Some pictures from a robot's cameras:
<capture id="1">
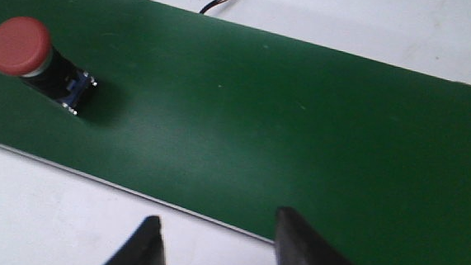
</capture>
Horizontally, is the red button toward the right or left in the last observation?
Left
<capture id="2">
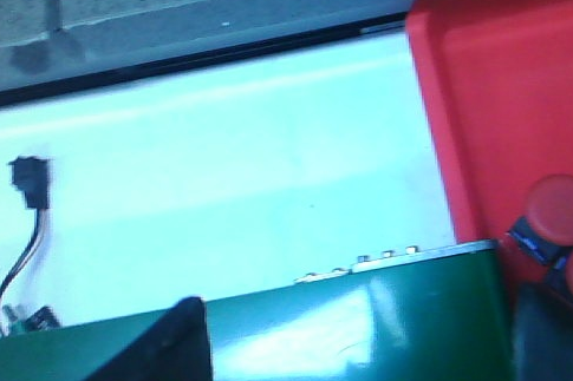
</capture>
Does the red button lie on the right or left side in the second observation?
Right
